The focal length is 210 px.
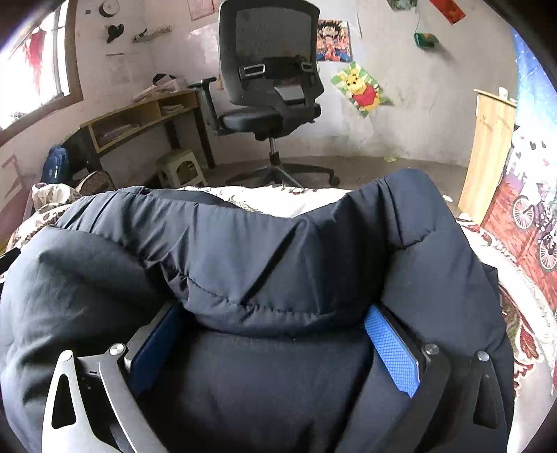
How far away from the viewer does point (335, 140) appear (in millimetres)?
1444

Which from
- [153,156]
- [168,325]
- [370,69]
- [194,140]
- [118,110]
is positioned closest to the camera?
[168,325]

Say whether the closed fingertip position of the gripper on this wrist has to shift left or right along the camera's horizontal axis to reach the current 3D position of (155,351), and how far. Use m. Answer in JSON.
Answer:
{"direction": "left", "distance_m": 0.052}

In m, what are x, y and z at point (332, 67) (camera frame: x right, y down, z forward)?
(0.393, -1.203, 1.066)

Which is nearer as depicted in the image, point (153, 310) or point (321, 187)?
point (153, 310)

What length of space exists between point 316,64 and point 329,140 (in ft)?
2.642

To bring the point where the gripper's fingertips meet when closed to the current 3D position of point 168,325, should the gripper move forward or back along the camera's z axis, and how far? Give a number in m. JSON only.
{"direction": "back", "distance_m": 0.042}

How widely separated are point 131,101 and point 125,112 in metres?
0.544

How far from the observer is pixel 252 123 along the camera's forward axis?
2.319 ft

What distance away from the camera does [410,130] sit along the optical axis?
1240 millimetres

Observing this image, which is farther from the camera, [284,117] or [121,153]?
[121,153]

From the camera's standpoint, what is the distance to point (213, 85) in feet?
4.056

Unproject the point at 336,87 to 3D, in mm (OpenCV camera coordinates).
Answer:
(432, -1083, 1169)

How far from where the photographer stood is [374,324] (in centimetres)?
9.2

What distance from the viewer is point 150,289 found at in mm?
99

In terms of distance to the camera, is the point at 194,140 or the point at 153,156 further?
the point at 194,140

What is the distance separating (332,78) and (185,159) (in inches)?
45.63

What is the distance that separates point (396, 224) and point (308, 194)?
0.174 m

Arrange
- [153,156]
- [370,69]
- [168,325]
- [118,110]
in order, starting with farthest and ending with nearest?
[153,156] → [370,69] → [118,110] → [168,325]

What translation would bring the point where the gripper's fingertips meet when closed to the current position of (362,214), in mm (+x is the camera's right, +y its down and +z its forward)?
(43, -50, -29)

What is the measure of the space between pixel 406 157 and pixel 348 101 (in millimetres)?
656

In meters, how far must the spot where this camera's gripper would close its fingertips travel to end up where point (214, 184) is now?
1.425

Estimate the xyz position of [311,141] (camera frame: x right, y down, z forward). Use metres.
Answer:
(0.278, -0.766, 1.484)

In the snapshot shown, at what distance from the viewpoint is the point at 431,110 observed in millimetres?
1073

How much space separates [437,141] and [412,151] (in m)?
0.275

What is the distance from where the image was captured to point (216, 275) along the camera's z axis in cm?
9.5

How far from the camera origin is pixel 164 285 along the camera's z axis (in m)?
0.103
